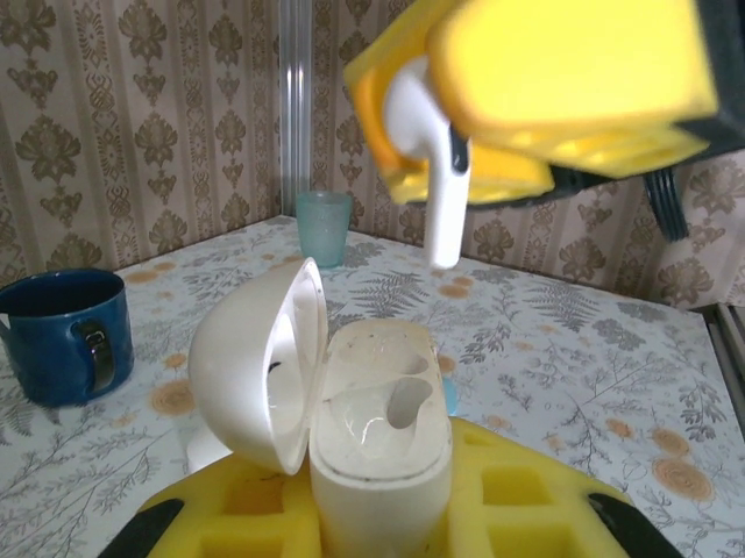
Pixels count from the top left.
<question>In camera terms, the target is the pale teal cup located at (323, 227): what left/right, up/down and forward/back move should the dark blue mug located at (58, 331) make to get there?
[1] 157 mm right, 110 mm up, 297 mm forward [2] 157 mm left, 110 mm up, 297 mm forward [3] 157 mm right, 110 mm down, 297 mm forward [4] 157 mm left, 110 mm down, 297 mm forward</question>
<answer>[1]</answer>
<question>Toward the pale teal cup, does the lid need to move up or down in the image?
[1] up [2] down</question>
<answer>[1]</answer>
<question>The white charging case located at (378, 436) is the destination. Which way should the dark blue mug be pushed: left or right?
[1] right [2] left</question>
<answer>[1]</answer>
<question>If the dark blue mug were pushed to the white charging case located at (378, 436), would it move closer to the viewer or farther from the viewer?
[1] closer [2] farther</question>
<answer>[1]</answer>
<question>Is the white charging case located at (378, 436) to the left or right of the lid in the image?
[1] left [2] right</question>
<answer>[2]</answer>
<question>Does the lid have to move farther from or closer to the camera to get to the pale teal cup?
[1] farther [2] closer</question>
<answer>[1]</answer>
